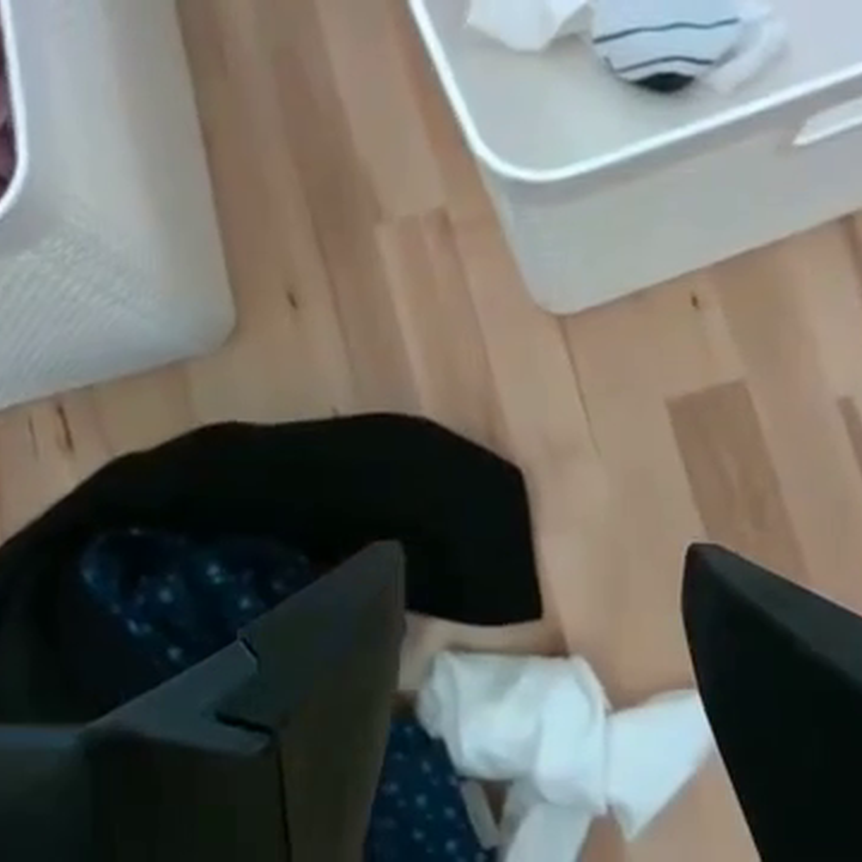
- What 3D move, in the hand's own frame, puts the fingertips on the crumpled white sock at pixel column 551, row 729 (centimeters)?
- Go 2.6 cm to the right, 20.1 cm down and 20.4 cm forward.
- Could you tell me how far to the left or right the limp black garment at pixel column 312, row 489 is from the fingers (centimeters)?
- Something like 8.8 cm to the left.
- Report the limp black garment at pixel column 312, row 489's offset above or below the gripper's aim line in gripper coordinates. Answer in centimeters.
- The gripper's vertical error to the limp black garment at pixel column 312, row 489, expressed in its own frame, is 9.4 cm down.
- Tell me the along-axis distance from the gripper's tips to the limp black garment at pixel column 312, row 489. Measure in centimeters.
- The limp black garment at pixel column 312, row 489: 24.3 cm.
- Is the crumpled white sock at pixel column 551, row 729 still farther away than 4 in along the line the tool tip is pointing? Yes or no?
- Yes
